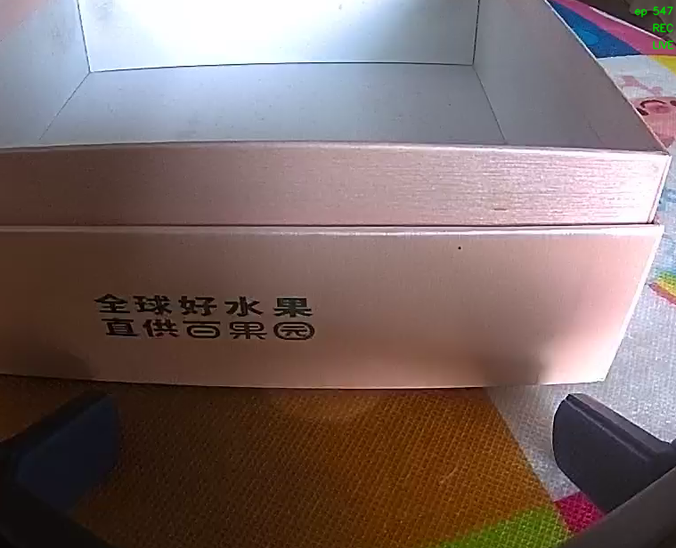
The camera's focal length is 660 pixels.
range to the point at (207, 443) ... 15.1 centimeters
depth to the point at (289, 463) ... 14.7 centimeters
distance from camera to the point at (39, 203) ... 12.5 centimeters
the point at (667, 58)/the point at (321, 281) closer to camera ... the point at (321, 281)
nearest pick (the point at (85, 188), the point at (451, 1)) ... the point at (85, 188)
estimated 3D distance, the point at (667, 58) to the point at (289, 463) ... 31.2 centimeters
